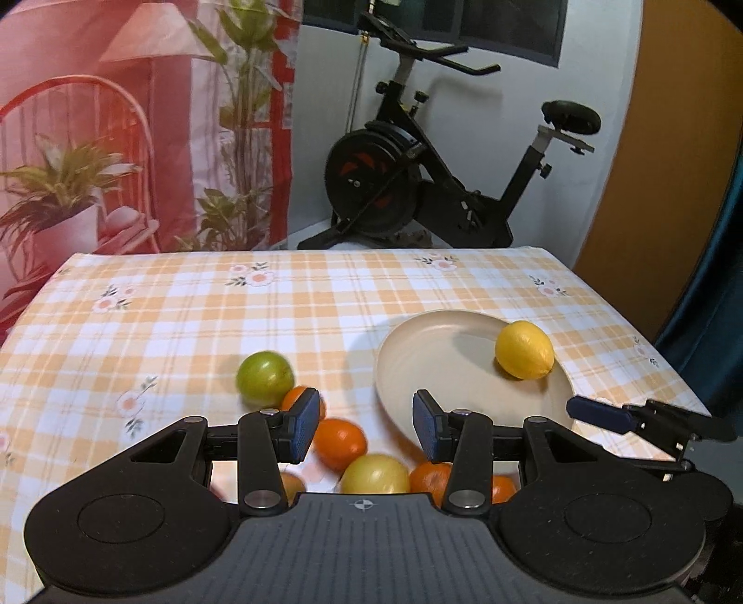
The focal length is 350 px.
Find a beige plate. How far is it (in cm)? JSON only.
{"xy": [437, 358], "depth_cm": 33.4}
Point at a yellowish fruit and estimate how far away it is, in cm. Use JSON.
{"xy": [376, 474], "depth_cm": 19.7}
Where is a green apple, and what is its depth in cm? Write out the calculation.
Position in the image: (265, 377)
Opposite edges: (235, 382), (295, 378)
Size in pixels = √((295 - 235)² + (382 - 378)²) = 60 px
True size ≈ 4.8 cm
Depth = focal length × true size / size in pixels = 350 × 4.8 / 60 = 28.0 cm
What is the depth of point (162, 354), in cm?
30.4
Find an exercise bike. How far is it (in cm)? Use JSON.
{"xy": [418, 186], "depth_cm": 126.5}
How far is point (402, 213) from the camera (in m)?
1.346
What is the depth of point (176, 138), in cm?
57.9
